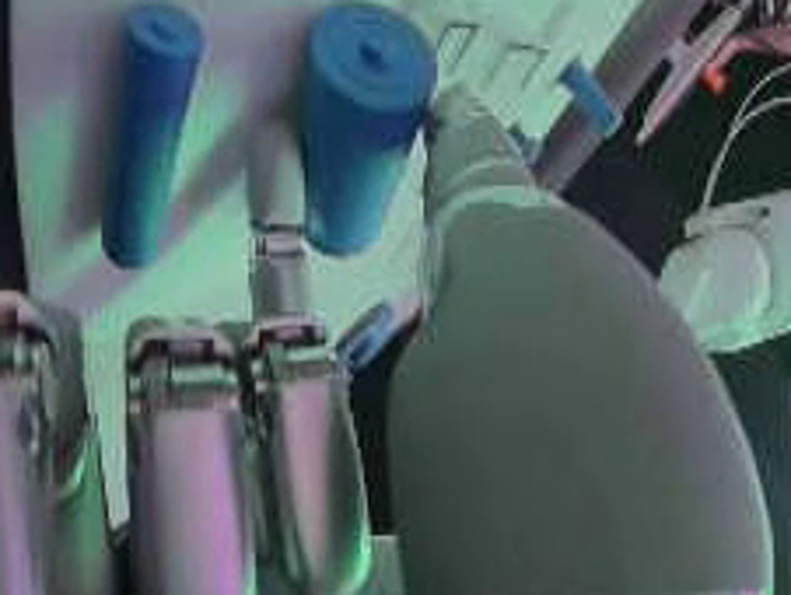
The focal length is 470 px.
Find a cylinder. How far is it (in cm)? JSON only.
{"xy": [162, 47], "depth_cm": 7.4}
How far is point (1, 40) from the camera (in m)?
0.064
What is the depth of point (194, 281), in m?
0.158
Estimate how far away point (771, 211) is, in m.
0.365
